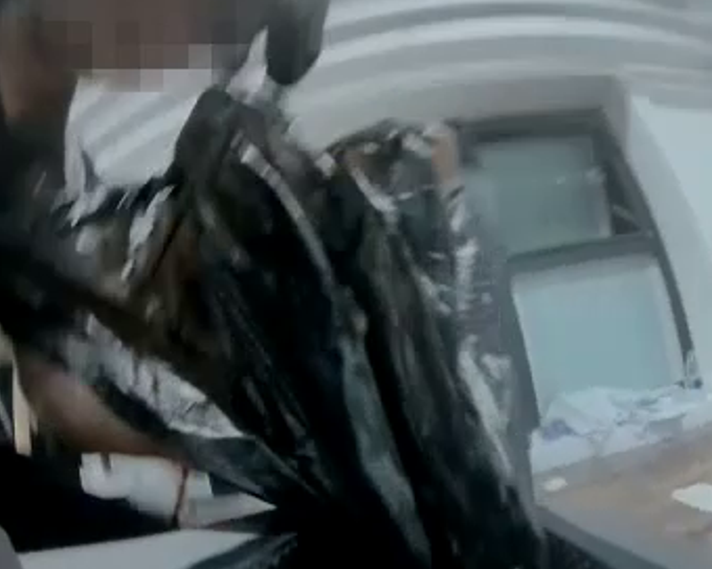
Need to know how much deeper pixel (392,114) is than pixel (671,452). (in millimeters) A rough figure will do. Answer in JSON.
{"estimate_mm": 1074}
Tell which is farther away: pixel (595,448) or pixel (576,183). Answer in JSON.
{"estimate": "pixel (576,183)"}
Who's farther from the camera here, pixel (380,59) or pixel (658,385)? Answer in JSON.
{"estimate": "pixel (380,59)"}
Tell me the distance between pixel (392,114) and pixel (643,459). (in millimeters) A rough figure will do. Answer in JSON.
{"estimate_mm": 1949}
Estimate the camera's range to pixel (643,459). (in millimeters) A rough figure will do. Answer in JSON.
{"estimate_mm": 638}
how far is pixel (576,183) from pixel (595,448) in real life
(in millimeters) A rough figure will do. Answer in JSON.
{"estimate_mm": 1498}
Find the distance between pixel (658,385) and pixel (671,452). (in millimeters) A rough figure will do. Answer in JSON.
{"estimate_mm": 659}
